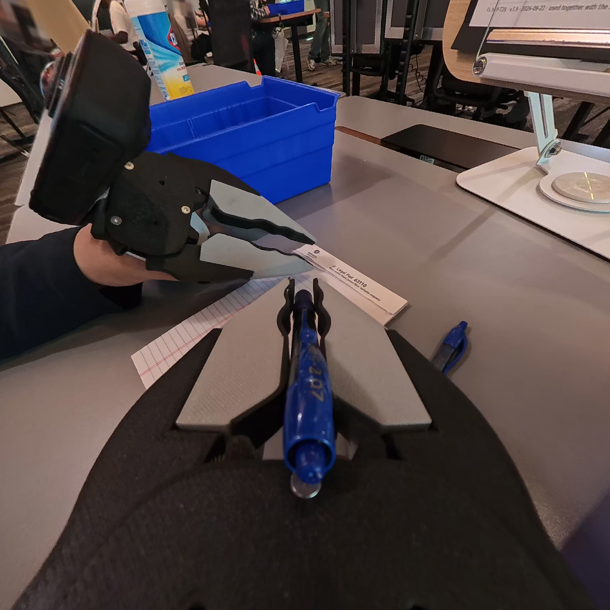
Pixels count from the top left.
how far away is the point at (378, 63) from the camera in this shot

89.1 in

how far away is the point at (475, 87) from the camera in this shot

63.9 in

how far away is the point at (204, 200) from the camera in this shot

7.5 in

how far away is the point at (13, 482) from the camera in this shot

6.7 in

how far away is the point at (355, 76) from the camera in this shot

109.8 in

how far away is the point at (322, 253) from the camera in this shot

10.9 in

